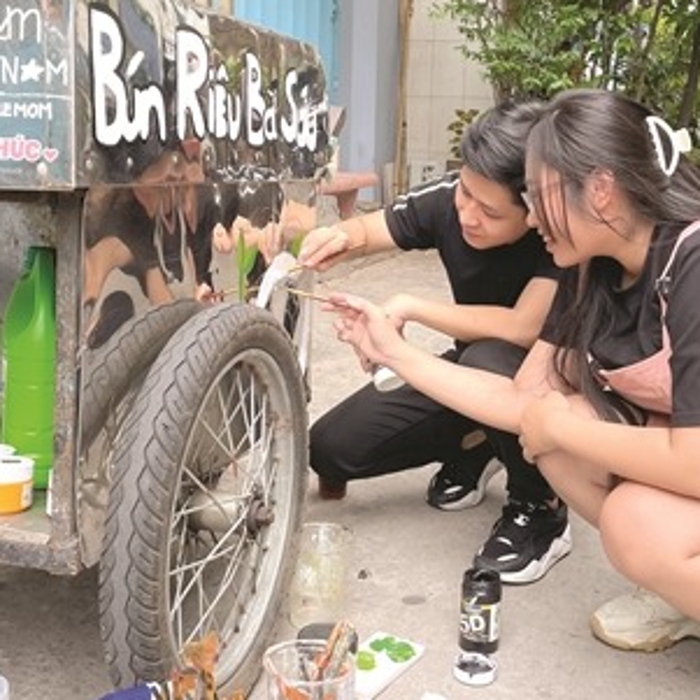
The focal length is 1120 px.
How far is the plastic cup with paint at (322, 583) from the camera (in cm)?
240.8
